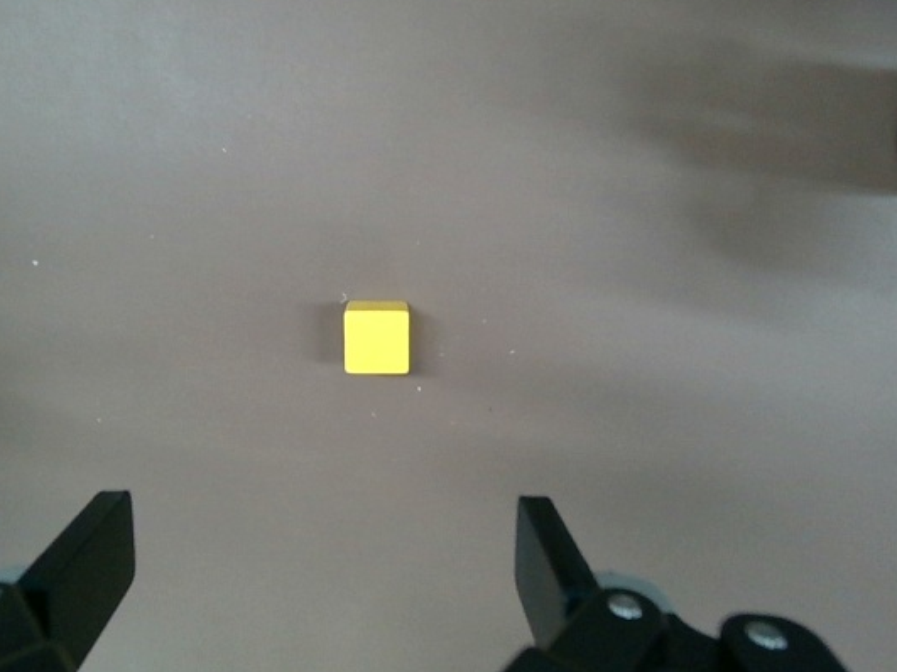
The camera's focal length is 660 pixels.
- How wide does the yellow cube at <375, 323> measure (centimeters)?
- 4.9 centimeters
